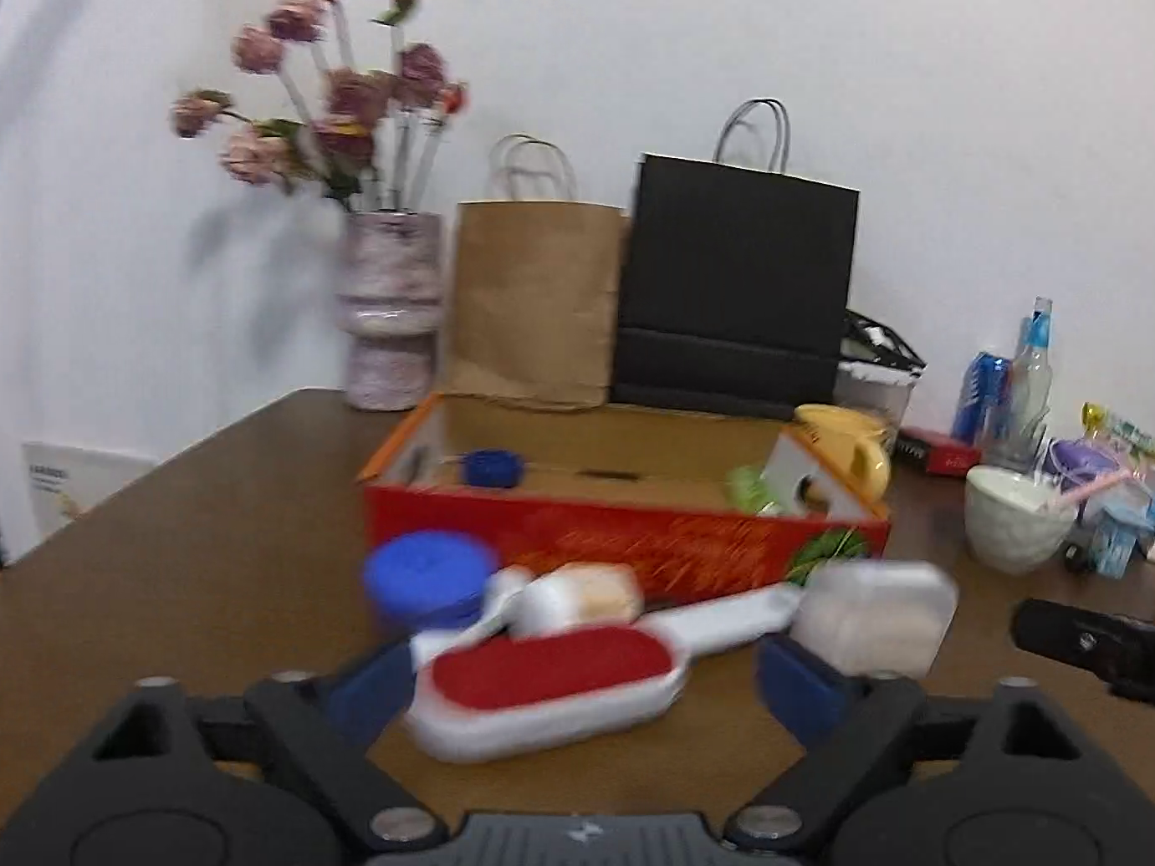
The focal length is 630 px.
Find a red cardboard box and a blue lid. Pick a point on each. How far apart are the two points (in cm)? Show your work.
Red cardboard box: at (621, 483), depth ≈ 56.5 cm
Blue lid: at (426, 578), depth ≈ 30.4 cm
Gap across the image ≈ 12.2 cm
Depth gap = 56.5 - 30.4 = 26.1 cm
Straight-line distance = sqrt(gap across the image^2 + depth gap^2) = sqrt(12.2^2 + 26.1^2) = 28.8 cm
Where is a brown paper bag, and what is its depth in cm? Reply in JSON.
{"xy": [538, 264], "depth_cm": 69.5}
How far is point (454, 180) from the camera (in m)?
0.715
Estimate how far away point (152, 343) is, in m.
0.817
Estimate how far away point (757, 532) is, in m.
0.359
